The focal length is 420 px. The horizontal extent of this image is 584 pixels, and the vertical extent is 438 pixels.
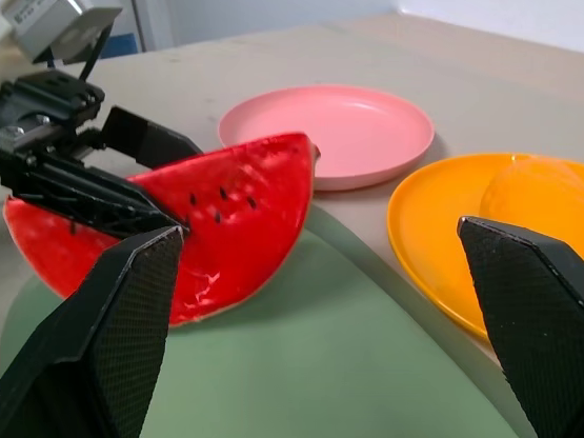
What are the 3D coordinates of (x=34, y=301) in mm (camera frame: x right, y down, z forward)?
(-151, 48, 238)

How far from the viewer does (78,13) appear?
171 millimetres

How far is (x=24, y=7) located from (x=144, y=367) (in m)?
0.173

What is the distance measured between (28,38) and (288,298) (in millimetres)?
177

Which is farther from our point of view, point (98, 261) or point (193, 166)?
point (193, 166)

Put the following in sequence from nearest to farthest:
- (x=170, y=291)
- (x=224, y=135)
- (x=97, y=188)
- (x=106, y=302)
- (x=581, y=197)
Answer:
1. (x=106, y=302)
2. (x=170, y=291)
3. (x=97, y=188)
4. (x=581, y=197)
5. (x=224, y=135)

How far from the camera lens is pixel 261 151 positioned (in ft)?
0.652

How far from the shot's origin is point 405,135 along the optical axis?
372mm

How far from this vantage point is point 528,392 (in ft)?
0.252

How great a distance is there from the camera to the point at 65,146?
0.680ft

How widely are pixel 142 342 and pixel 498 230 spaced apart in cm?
7.4

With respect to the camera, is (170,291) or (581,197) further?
(581,197)

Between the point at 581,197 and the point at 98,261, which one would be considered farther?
the point at 581,197

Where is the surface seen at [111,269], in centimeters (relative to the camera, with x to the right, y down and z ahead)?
(-3.1, 0.9, 7.1)

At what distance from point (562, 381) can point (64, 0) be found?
20.9 centimetres

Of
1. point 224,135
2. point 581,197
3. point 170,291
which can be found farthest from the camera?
point 224,135

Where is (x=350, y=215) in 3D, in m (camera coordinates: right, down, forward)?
(0.041, -0.003, 0.294)

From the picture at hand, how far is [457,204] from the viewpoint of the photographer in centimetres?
29.1

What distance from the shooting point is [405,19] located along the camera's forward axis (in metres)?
0.781

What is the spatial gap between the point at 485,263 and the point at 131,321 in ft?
0.239

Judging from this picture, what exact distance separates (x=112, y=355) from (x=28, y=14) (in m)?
0.175

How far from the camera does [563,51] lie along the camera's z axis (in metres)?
0.593

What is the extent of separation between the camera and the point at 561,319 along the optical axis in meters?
0.068
